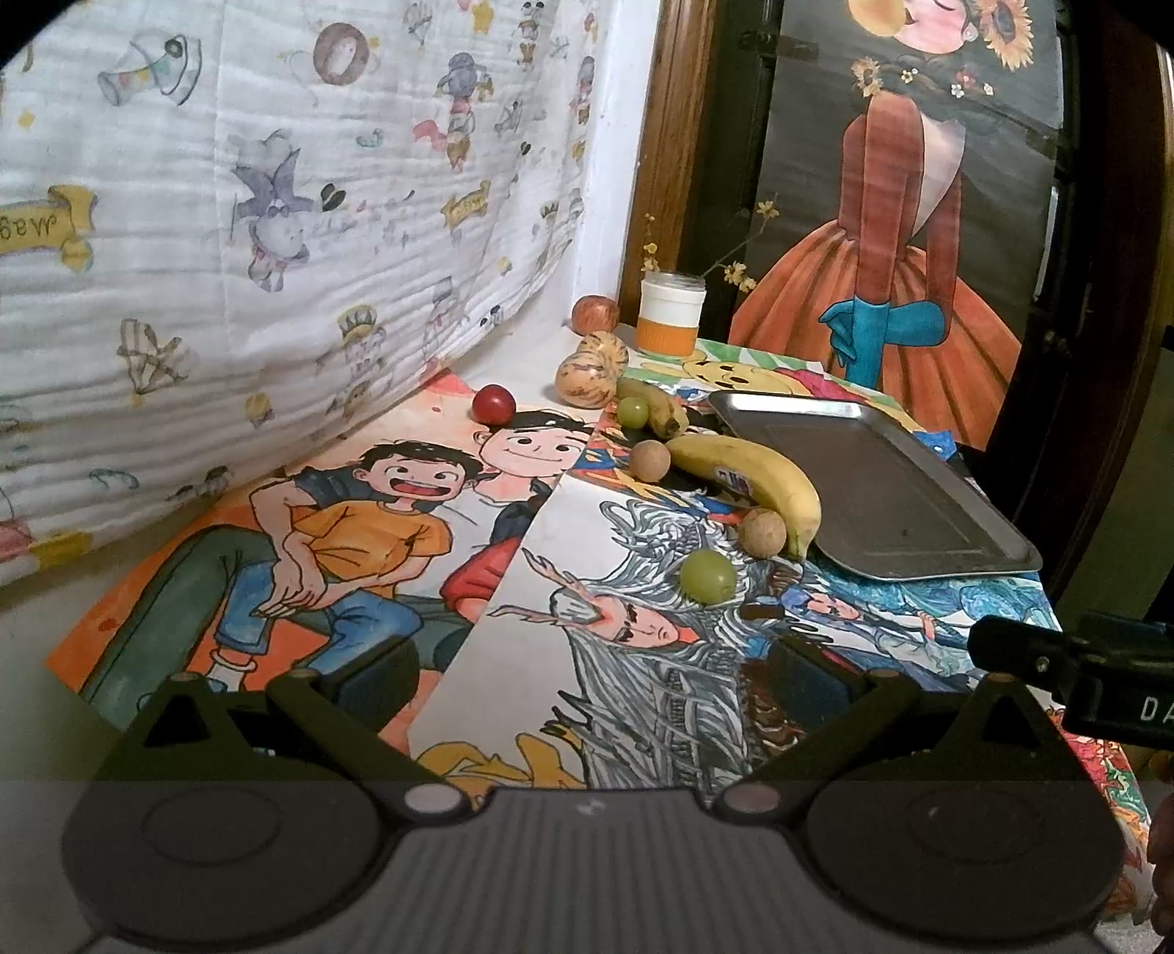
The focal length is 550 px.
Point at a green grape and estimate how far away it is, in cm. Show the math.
Location: (706, 574)
Edges: (680, 577), (737, 577)
Size in pixels = 737 - 680 = 57 px
Actual size ~ 2.6 cm
Distance from the camera = focal length * actual size / size in pixels = 550 * 2.6 / 57 = 25.1 cm
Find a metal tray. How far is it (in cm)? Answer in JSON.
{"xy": [899, 514], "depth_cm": 36.1}
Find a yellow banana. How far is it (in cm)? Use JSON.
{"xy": [756, 472], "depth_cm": 30.9}
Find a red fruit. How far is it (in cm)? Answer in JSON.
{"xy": [495, 405], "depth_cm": 39.1}
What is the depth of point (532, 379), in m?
0.52
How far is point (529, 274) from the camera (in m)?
0.49
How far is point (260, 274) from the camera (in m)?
0.19
